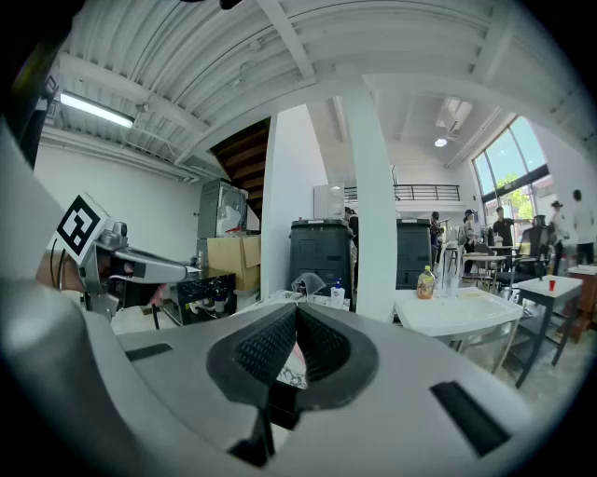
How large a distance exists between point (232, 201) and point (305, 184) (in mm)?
1131

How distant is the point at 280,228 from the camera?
1.438 metres

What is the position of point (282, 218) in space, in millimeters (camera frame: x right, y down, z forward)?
(-179, -188, 1473)

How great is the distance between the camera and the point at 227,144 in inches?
79.51

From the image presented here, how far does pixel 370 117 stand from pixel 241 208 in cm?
195.8

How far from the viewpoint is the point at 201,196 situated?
1882mm

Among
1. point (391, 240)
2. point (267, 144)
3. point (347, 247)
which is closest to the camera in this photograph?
point (391, 240)

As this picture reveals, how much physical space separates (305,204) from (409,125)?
4.984 m

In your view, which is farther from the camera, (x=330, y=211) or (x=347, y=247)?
(x=330, y=211)

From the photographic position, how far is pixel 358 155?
76.2 centimetres

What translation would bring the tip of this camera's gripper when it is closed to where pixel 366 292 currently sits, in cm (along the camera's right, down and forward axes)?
(38.1, 25.9, 60.7)

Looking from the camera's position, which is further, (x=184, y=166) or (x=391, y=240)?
(x=184, y=166)

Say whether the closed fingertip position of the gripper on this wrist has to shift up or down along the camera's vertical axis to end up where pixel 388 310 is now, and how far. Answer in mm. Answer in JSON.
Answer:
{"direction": "down", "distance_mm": 363}

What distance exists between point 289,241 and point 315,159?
205.8 centimetres

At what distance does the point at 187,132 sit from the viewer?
5.468 feet

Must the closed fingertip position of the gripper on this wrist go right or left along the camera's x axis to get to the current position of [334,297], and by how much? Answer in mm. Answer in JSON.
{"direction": "right", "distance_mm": 195}

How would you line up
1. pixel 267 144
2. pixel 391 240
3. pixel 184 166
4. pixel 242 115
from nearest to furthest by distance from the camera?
pixel 391 240, pixel 242 115, pixel 267 144, pixel 184 166

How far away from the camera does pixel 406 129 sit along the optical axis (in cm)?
343.6

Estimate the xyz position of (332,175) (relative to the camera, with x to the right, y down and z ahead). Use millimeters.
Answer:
(1295, -2355, 5135)

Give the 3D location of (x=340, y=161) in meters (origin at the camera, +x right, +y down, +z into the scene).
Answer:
(1.598, -2.858, 4.902)

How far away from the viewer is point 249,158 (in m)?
2.170

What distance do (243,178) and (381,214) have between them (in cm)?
262.8

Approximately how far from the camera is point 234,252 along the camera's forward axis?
115.0 centimetres

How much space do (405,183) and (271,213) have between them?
216.98 inches

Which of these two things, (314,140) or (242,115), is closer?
(242,115)

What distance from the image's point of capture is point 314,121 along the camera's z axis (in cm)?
337.1

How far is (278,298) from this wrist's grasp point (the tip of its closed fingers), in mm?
785
